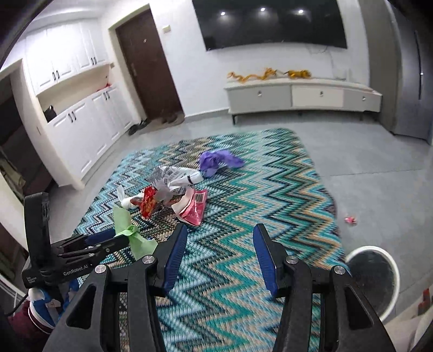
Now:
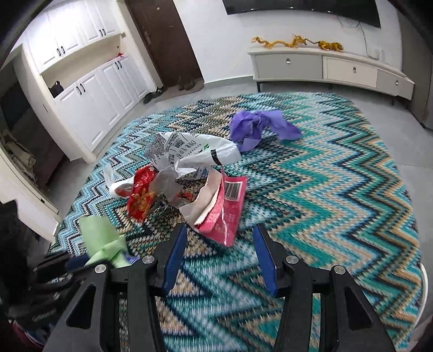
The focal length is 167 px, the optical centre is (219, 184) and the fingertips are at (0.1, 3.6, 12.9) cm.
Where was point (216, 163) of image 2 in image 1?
[190, 183]
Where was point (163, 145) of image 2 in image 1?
[161, 173]
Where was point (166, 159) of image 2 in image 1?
[162, 182]
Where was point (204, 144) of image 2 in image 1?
[183, 173]
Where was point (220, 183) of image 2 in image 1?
[193, 194]
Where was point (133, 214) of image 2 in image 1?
[142, 214]
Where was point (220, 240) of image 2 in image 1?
[193, 222]
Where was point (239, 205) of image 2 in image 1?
[203, 205]
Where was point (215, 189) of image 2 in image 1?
[190, 197]
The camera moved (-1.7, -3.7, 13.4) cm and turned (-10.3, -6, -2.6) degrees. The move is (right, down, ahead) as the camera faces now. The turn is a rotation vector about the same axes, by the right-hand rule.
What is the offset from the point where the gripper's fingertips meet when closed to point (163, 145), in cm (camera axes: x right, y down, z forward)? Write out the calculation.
In image 1: (161, 173)
Lens distortion: too large to triangulate
Estimated depth ≈ 16.6 cm
Right of the camera ≈ -6.0 cm
Down from the camera ≈ -4.2 cm
From the fingertips = (right, down, depth) − fingertips = (-6.0, -4.2, 16.6) − (0.1, 3.6, 12.9) = (-6.1, -7.8, 3.7) cm
Between the fingers? no
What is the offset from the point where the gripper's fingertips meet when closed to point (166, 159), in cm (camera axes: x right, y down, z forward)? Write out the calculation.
In image 1: (162, 182)
Lens distortion: too large to triangulate
Estimated depth ≈ 17.1 cm
Right of the camera ≈ -5.8 cm
Down from the camera ≈ -2.7 cm
From the fingertips = (right, down, depth) − fingertips = (-5.8, -2.7, 17.1) − (0.1, 3.6, 12.9) = (-5.9, -6.3, 4.2) cm
Between the fingers? no
